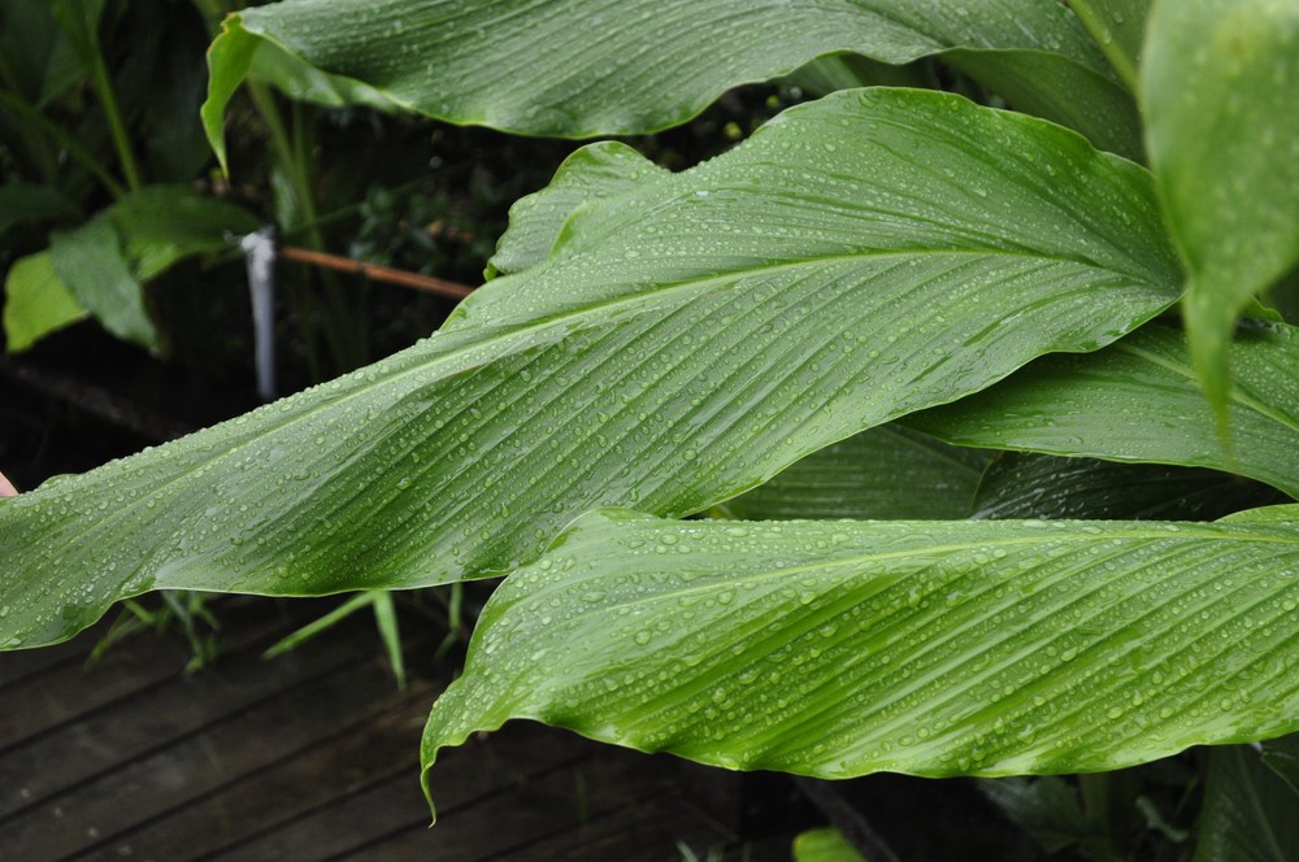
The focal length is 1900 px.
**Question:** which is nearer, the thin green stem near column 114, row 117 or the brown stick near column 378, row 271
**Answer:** Going with the brown stick.

